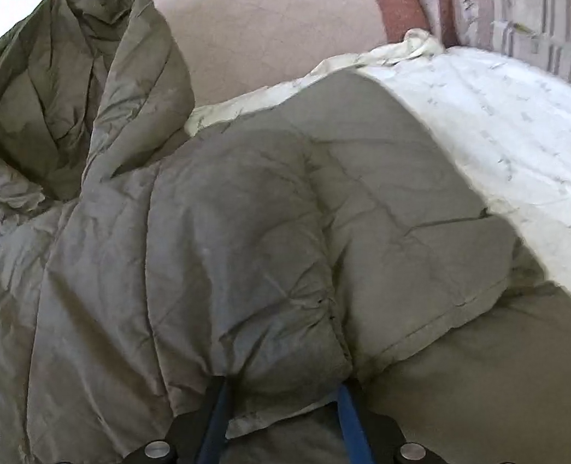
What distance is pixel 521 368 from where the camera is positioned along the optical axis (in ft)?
0.305

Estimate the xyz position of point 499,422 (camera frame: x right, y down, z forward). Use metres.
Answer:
(0.074, 0.060, 0.083)

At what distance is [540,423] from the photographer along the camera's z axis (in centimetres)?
7.6

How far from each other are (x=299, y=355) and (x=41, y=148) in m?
0.361

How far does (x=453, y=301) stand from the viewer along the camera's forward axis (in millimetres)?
113

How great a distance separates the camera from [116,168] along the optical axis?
260mm

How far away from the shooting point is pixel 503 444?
77 millimetres

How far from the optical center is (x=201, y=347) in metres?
0.111

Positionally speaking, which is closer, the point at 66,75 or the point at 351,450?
the point at 351,450

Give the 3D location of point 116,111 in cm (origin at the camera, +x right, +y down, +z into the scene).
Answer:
(-15.5, -12.0, 27.3)

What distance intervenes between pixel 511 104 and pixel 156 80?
353mm

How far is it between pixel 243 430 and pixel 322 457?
0.030 meters

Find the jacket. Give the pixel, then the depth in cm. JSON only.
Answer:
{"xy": [201, 250], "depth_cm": 12.6}

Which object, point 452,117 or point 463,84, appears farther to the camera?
point 463,84

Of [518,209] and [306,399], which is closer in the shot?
[306,399]

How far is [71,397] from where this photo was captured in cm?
10.3

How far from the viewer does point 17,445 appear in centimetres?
8.8

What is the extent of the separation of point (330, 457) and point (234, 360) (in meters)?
0.048
